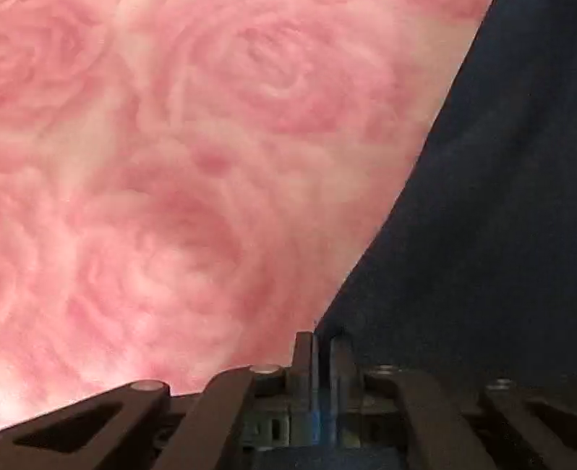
Please tell me the depth of the point at [176, 281] as seen from the camera.

193 mm

At what distance from the camera does the point at [466, 427] appear?

76 mm

the point at [92, 374] further from lens than the point at [473, 373]

Yep

How far is the point at [529, 114] from me, looking through this camera?

175 mm

Is the point at [543, 7] more than 310 mm from where the picture was taken?

Nope

At what distance from the camera does the point at [296, 37] appear?

209 mm

